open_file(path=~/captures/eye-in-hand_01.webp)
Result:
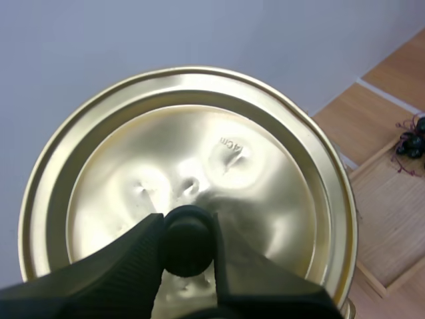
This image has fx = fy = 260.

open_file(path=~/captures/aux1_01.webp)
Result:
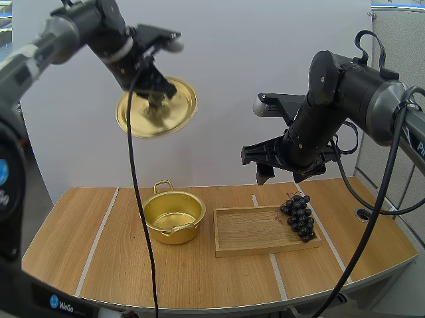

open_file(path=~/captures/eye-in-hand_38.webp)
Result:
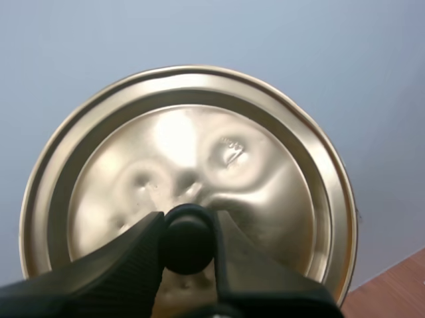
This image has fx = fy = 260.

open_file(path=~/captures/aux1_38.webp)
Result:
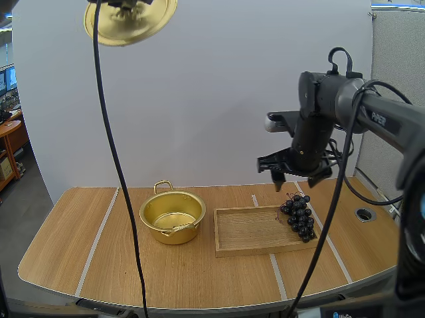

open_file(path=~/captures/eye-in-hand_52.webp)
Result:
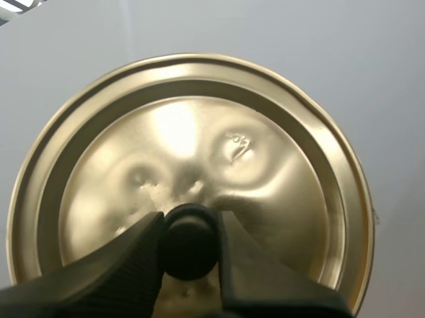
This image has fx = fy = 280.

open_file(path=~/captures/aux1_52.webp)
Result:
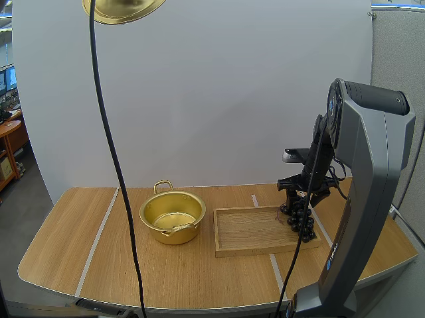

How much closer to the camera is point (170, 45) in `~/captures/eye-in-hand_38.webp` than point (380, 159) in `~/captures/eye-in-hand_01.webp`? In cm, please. 11.2
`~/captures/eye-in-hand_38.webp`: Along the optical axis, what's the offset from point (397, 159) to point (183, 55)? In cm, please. -14.9
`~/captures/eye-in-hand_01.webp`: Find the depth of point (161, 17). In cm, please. 24.7
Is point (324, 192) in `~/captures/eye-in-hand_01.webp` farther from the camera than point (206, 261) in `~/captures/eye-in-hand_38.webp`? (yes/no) Yes
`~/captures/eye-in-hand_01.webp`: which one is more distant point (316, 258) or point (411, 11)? point (411, 11)
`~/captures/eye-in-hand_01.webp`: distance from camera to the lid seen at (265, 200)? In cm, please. 14.5
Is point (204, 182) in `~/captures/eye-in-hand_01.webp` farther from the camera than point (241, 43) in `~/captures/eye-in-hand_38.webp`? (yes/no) No
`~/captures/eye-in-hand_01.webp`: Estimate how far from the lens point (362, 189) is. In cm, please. 43.9
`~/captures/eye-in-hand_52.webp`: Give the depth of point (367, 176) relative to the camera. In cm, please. 43.6
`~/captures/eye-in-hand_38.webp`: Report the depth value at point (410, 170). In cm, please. 51.3
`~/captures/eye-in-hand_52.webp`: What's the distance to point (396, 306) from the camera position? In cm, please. 52.7
